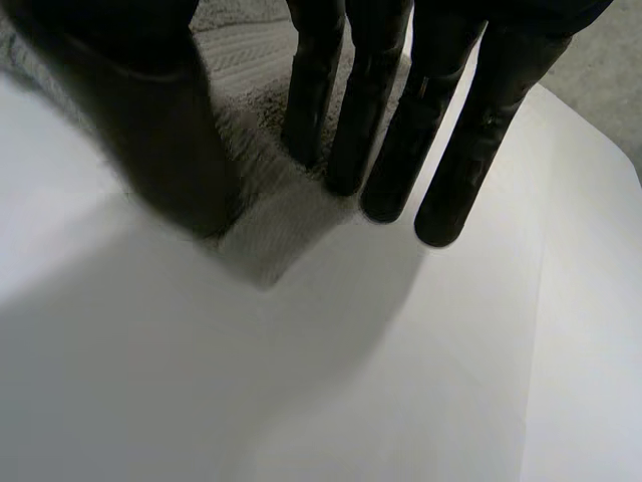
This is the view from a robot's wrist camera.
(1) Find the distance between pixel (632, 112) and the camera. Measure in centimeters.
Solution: Approx. 51.6 cm.
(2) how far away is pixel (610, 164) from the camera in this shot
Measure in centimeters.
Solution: Approx. 46.6 cm.
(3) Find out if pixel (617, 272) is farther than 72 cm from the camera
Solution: No.
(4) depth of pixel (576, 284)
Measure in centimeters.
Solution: Approx. 26.6 cm.
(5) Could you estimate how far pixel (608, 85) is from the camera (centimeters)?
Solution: Approx. 51.3 cm.
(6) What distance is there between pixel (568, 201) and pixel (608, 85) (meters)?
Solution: Approx. 0.298 m.
